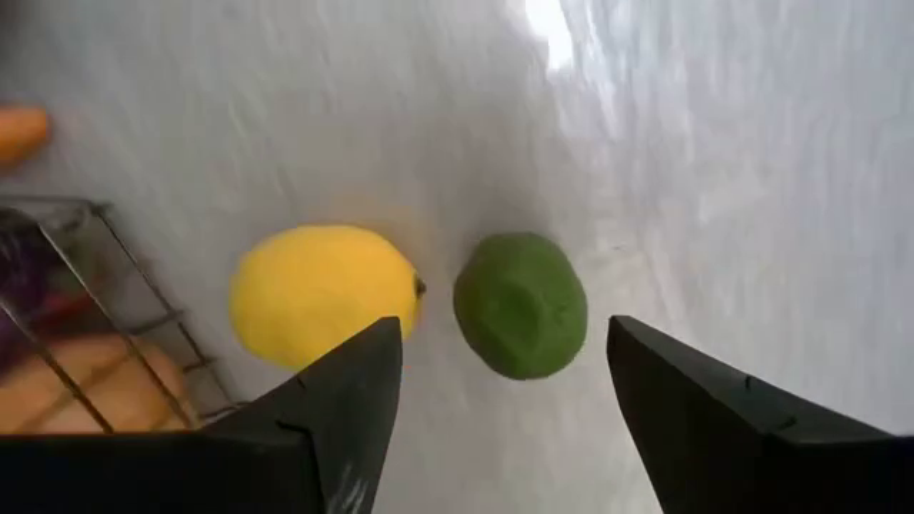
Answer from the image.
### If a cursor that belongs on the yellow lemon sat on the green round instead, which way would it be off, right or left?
Right.

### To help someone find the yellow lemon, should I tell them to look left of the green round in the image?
Yes.

